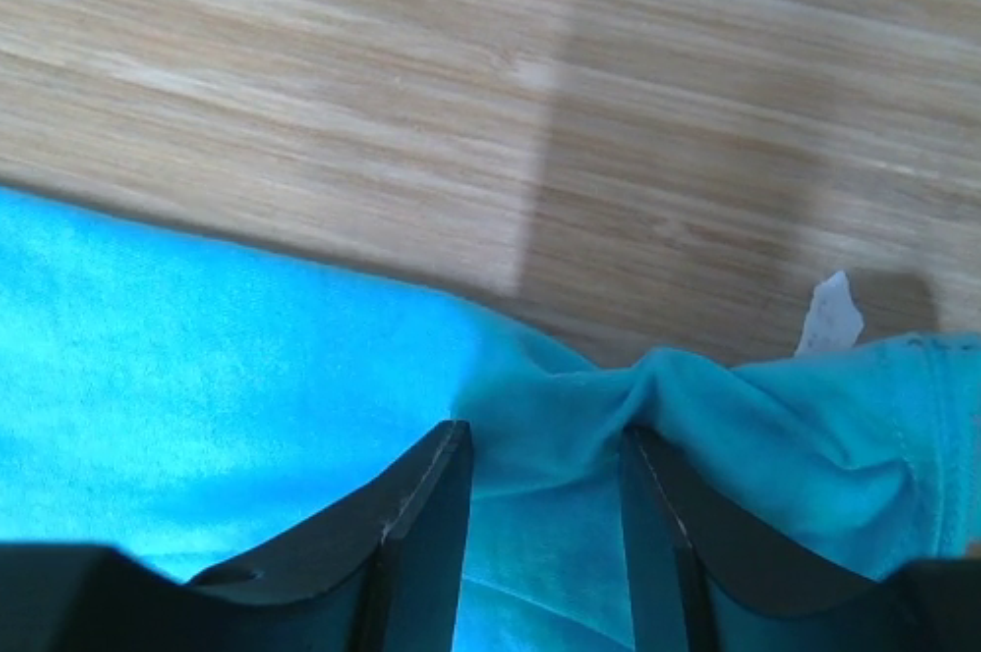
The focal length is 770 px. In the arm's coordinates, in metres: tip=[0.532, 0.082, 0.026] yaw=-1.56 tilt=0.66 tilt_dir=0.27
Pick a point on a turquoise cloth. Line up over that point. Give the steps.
Turquoise cloth: at (166, 395)
Spot straight below the gripper: (542, 440)
Offset right in the picture ≈ -0.084 m
Offset up in the picture ≈ 0.003 m
Picture right, in the arm's axes = (cos(yaw), sin(yaw)) = (cos(-1.56), sin(-1.56)) = (0.011, -1.000)
Picture up, in the arm's axes = (-sin(yaw), cos(yaw)) = (1.000, 0.011)
Move = offset right × picture right + offset up × picture up = -0.084 × (0.011, -1.000) + 0.003 × (1.000, 0.011) = (0.002, 0.084) m
New position = tip + move = (0.532, 0.082) + (0.002, 0.084) = (0.534, 0.166) m
Length of the move = √(0.002² + 0.084²) = 0.084 m
Already lined up (within 0.02 m)? 0.084 ≥ 0.02, so no
